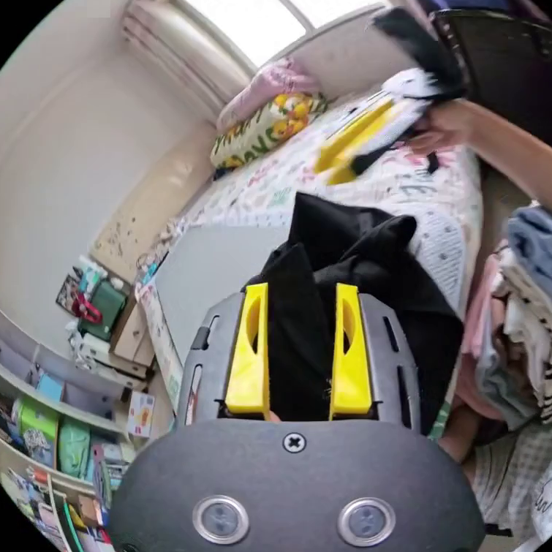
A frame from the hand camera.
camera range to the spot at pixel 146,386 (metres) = 2.0
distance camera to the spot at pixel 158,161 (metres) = 2.3
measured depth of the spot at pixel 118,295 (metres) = 2.0
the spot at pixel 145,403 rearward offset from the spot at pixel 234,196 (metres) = 0.4
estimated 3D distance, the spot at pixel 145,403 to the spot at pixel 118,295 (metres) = 1.2
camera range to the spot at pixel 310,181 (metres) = 0.7
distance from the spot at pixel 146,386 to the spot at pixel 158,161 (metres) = 2.8
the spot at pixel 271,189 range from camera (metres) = 0.9
